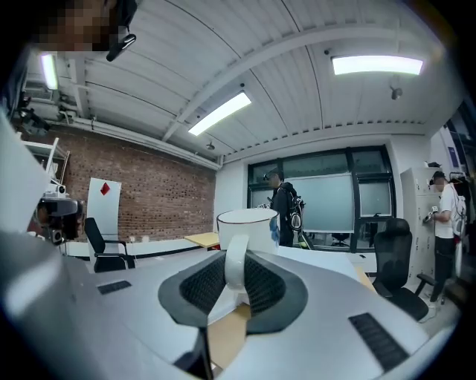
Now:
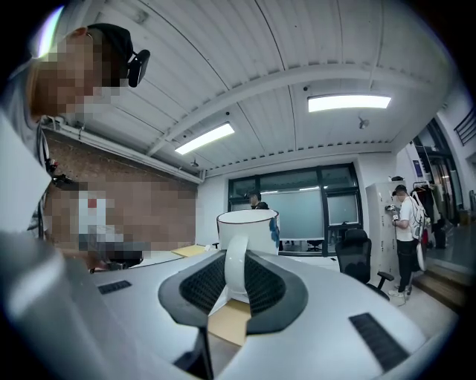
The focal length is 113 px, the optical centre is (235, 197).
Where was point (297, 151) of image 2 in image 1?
[323, 130]
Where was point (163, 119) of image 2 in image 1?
[175, 99]
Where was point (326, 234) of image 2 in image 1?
[357, 227]
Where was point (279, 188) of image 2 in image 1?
[303, 175]
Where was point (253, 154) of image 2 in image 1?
[275, 133]
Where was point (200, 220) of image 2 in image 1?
[218, 208]
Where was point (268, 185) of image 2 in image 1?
[291, 171]
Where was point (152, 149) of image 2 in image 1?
[166, 134]
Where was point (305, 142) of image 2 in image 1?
[332, 119]
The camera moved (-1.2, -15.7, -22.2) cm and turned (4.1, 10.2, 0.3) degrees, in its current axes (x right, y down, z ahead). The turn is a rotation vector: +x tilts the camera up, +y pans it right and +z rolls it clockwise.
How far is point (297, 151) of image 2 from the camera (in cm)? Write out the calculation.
Match in image 1: (323, 130)
Lens distortion: too large to triangulate
Estimated depth ≈ 240.4 cm
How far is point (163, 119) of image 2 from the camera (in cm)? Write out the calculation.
Match in image 1: (175, 99)
Lens distortion: too large to triangulate
Estimated depth ≈ 150.9 cm
